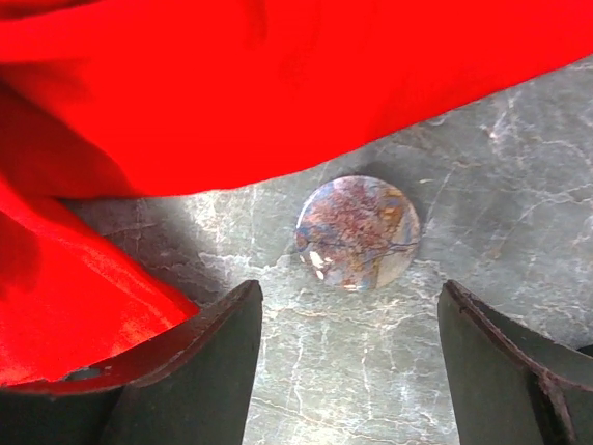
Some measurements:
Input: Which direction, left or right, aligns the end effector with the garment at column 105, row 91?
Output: left
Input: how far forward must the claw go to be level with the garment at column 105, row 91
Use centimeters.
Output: 4.5 cm
